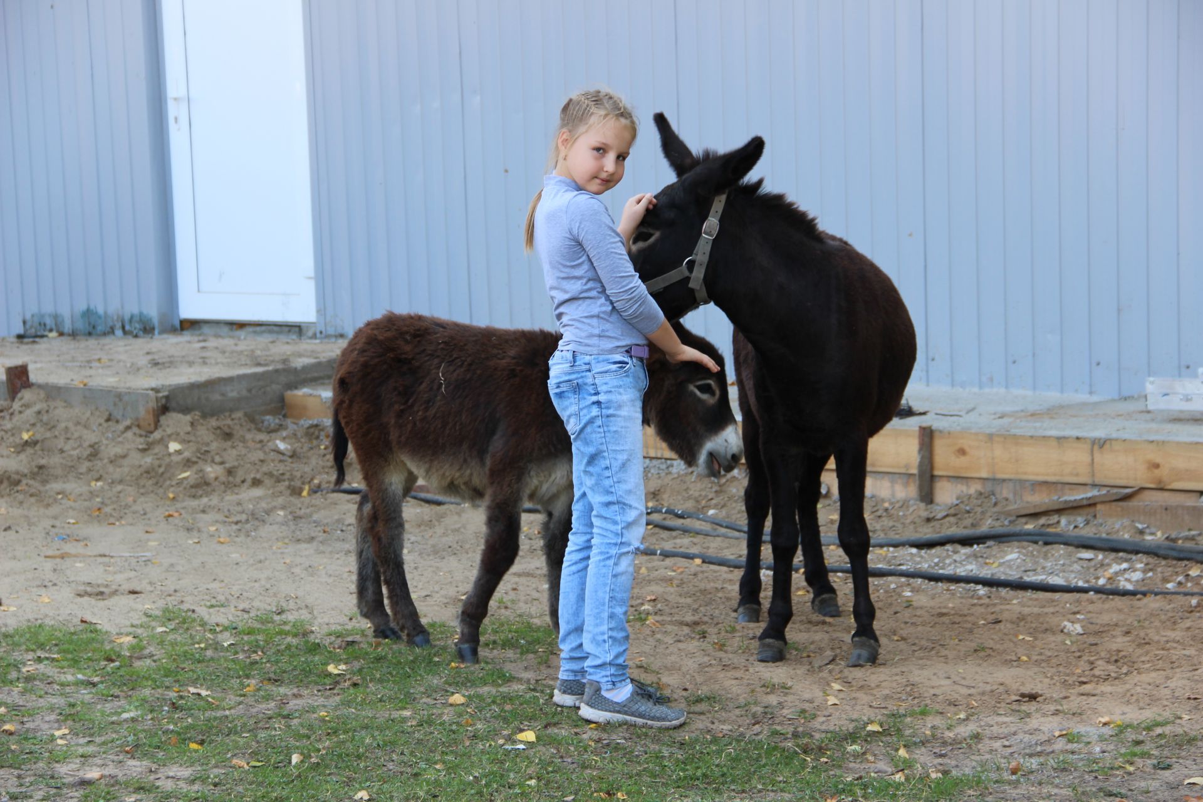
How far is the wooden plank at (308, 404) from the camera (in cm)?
932.8
